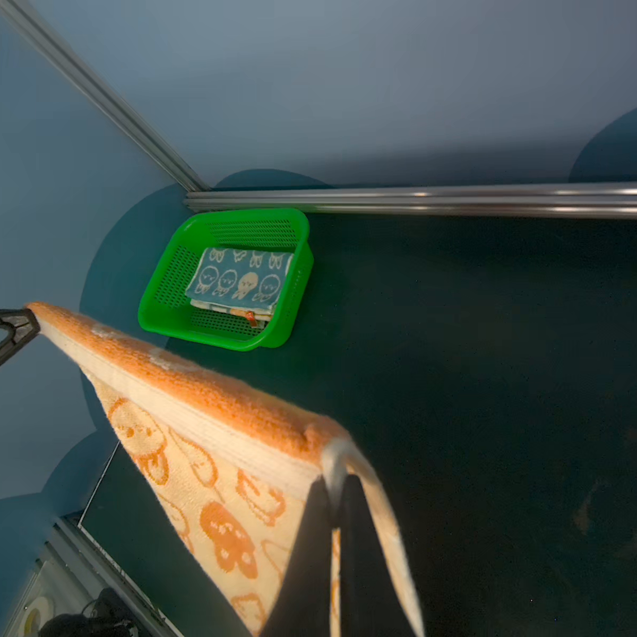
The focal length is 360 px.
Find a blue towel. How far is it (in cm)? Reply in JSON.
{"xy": [238, 280], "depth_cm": 74.3}
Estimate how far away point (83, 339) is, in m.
0.207
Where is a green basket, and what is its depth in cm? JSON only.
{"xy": [277, 229], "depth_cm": 71.9}
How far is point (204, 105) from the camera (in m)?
0.625
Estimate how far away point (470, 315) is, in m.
0.539
